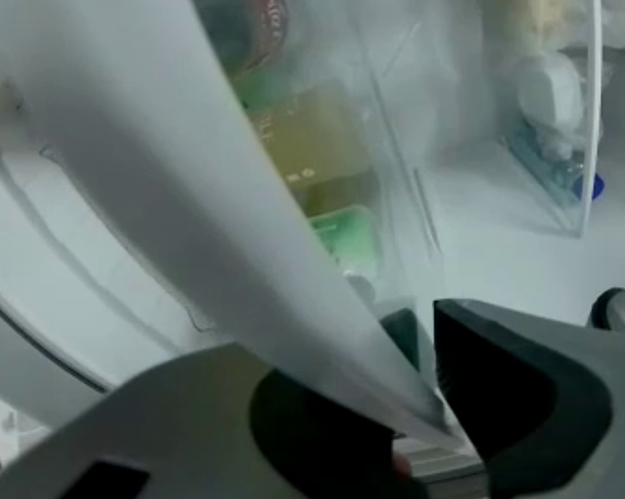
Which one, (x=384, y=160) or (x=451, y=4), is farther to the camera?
(x=384, y=160)

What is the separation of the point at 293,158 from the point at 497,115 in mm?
406

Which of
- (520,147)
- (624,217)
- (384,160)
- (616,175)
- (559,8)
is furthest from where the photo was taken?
(384,160)

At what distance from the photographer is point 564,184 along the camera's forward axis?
268 millimetres

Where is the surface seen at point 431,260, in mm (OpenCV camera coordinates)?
(155, 20, 359)

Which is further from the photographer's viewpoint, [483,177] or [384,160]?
[384,160]

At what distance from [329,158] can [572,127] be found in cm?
29.2

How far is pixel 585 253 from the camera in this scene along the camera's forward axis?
0.771 feet

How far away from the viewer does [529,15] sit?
0.175m

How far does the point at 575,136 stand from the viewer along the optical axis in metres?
0.219

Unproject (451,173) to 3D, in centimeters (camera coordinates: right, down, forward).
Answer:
(24.5, -13.2, 44.9)

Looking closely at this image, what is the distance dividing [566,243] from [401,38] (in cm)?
39.5

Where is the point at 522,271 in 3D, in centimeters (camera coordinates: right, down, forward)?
(24.0, 4.1, 27.7)

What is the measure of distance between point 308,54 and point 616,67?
1.723ft

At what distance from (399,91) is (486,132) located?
0.636ft

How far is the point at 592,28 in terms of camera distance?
0.095 m

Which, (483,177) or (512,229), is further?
(483,177)

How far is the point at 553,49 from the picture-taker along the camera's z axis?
0.599 feet

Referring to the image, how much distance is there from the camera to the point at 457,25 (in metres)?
0.302

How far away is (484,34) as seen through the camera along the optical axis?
29.7 cm

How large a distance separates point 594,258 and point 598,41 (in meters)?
0.251

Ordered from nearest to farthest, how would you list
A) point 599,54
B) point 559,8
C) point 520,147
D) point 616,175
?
point 599,54 → point 559,8 → point 616,175 → point 520,147

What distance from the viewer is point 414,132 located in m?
0.450
